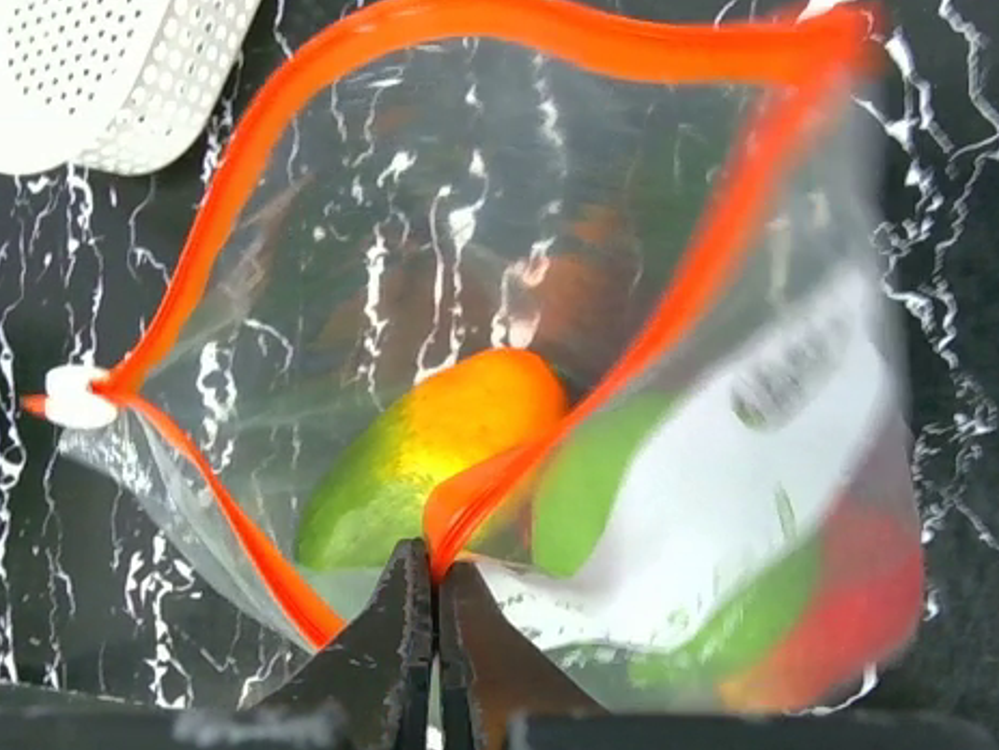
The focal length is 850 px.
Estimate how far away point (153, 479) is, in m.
0.471
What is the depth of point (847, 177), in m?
0.344
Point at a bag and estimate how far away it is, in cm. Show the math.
Pixel: (526, 296)
Endpoints: (155, 319), (896, 367)
Size in pixels = sqrt((896 - 155)^2 + (367 - 319)^2) = 743 px
Real size: about 37.3 cm
Distance from the camera = focal length * real size / size in pixels = 850 * 37.3 / 743 = 42.7 cm
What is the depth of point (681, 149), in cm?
36.9
